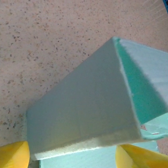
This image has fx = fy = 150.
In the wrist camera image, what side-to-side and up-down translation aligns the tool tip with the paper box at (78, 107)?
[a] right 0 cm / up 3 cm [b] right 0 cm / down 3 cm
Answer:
a
